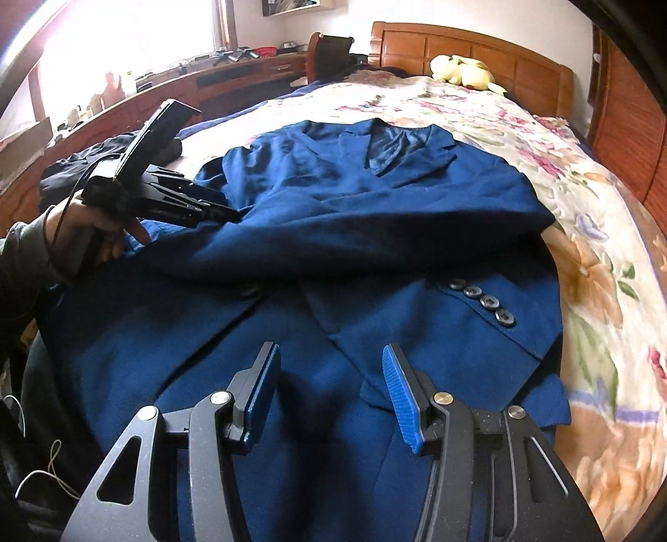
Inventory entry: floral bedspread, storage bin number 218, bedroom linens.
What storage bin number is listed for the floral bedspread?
Bin number 218
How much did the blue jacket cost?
The photo can't show its price
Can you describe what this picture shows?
A blue jacket lies on a bed with floral bedding while a hand holds a black gripper device over it, with another gripper's jaws in the foreground and a cluttered wooden desk by a bright window.
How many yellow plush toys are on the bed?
One yellow plush toy
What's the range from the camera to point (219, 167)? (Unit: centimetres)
around 31.7 cm
